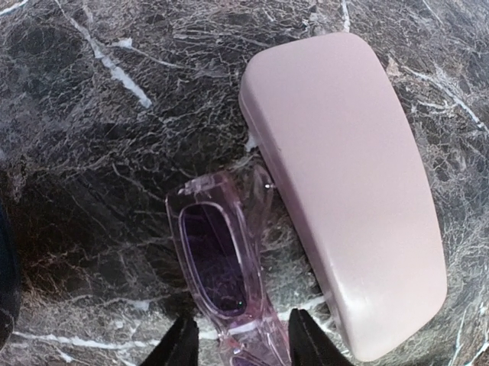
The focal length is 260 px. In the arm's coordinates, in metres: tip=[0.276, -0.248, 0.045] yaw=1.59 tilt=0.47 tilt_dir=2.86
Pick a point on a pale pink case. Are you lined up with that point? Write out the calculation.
Pale pink case: pixel (322, 108)
Spot straight below the gripper: (234, 293)
Gap right in the image ≈ 0.034 m
Gap up in the image ≈ 0.084 m
Image right, in the arm's axes = (cos(yaw), sin(yaw)) = (cos(1.59), sin(1.59)) = (-0.019, 1.000)
Image up, in the arm's axes = (-sin(yaw), cos(yaw)) = (-1.000, -0.019)
Move = gap right × image right + gap up × image up = 0.034 × (-0.019, 1.000) + 0.084 × (-1.000, -0.019) = (-0.085, 0.032) m
Goal = tip + move = (0.276, -0.248) + (-0.085, 0.032) = (0.191, -0.216) m
Distance to move = √((-0.085)² + 0.032²) = 0.091 m
Lined up (within 0.02 m)? 0.091 ≥ 0.02, so no
